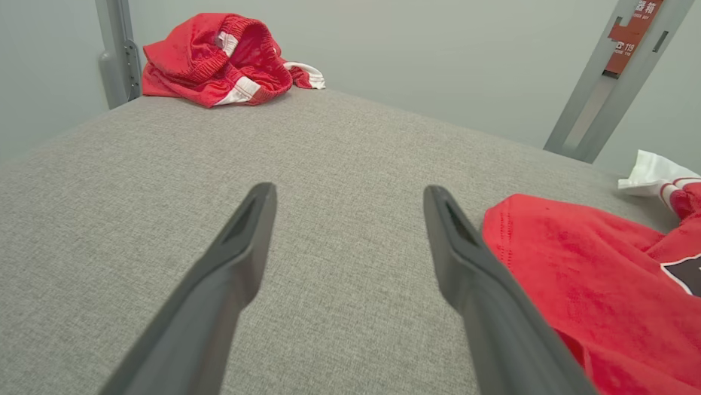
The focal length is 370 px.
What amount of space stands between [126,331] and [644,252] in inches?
13.48

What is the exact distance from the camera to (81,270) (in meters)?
0.214

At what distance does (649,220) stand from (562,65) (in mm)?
410

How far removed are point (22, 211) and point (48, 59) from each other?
1.795ft

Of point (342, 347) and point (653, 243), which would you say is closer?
point (342, 347)

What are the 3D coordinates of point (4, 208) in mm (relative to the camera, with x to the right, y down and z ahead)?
(-242, 8, 241)

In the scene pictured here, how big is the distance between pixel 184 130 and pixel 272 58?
145 millimetres

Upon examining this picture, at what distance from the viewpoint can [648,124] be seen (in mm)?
652

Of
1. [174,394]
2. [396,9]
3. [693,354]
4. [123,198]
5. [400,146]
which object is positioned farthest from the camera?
[396,9]

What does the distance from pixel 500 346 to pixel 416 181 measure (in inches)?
10.41

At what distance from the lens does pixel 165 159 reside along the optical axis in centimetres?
30.3

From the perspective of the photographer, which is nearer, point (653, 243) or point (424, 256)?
point (424, 256)

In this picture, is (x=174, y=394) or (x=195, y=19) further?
(x=195, y=19)

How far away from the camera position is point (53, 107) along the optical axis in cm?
64.8

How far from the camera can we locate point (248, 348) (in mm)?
195

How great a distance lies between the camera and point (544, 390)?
0.186ft

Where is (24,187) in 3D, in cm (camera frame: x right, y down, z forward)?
(-24.5, -0.7, 26.0)

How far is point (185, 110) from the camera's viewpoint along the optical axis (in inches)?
14.90

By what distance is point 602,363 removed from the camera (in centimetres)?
19.4

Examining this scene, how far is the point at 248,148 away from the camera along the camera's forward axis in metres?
0.329

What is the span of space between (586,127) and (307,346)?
0.722 meters

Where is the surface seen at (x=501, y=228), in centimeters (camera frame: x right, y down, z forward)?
(10.7, 2.1, 26.4)

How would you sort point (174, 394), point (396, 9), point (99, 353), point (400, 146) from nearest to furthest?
1. point (174, 394)
2. point (99, 353)
3. point (400, 146)
4. point (396, 9)
